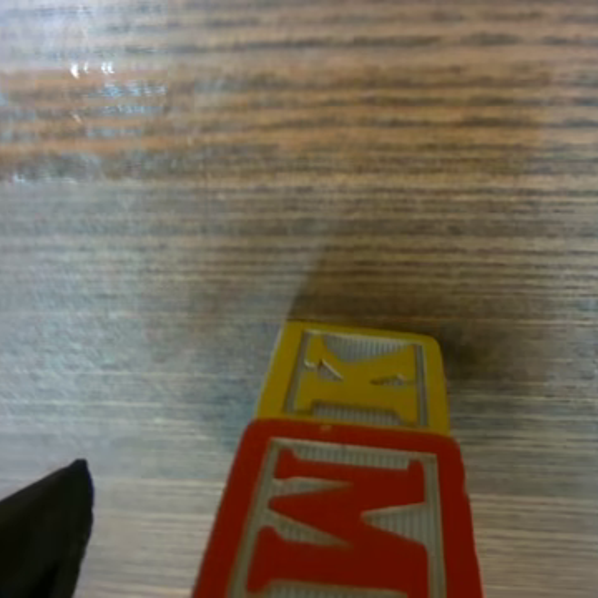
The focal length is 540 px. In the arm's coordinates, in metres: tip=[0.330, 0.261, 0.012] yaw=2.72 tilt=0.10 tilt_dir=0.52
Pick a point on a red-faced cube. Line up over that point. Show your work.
Red-faced cube: pixel (344, 524)
Spot straight below the gripper: (355, 410)
Error right in the image: about 0.001 m
Error up in the image: about 0.024 m (measured parallel to the ground, though from here the point appears below the landing spot)
Image right, in the arm's axes = (cos(yaw), sin(yaw)) = (cos(2.72), sin(2.72)) = (-0.912, 0.409)
Image up, in the arm's axes = (-sin(yaw), cos(yaw)) = (-0.409, -0.912)
Move = error right * image right + error up * image up = 0.001 * (-0.912, 0.409) + 0.024 * (-0.409, -0.912) = (-0.011, -0.021) m
Target = tip + move = (0.330, 0.261) + (-0.011, -0.021) = (0.319, 0.240) m
Distance to move = sqrt((-0.011)^2 + (-0.021)^2) = 0.024 m
Lined up already (within 0.02 m)? 0.024 >= 0.02, so no
